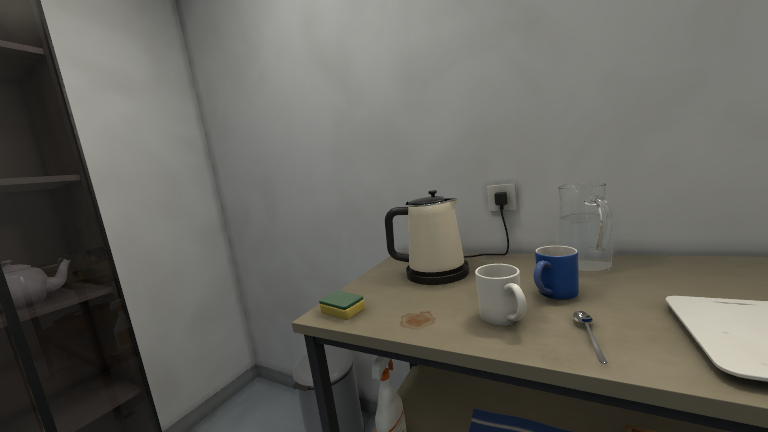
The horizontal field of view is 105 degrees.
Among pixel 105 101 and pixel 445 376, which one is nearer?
pixel 445 376

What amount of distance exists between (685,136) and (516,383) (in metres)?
0.730

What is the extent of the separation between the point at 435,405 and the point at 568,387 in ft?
2.161

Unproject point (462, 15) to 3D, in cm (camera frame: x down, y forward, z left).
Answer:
(-60.6, 89.3, -23.7)

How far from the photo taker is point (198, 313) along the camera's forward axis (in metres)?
1.531

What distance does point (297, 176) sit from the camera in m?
1.341

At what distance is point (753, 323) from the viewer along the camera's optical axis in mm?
433

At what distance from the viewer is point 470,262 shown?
915mm

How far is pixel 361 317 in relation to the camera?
66.0cm

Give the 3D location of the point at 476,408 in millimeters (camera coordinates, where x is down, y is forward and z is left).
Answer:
(600, 921, -288)

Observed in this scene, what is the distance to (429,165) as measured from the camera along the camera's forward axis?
40.68 inches

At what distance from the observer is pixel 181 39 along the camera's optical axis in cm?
152.6

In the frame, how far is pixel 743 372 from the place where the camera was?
351 millimetres

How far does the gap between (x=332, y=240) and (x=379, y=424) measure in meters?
0.724

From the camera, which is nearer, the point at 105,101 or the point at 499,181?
the point at 499,181

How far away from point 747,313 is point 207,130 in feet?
6.508

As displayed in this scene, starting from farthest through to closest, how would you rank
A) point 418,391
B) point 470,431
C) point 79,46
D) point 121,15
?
point 121,15
point 79,46
point 418,391
point 470,431

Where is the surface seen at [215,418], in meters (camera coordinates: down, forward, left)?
(1.033, 1.508, 0.860)

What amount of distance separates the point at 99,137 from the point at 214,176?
0.488 metres

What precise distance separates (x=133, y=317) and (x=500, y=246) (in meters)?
1.555

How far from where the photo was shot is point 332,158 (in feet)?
4.028

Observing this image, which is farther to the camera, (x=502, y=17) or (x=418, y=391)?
(x=418, y=391)

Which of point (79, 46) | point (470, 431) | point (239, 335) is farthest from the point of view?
point (239, 335)
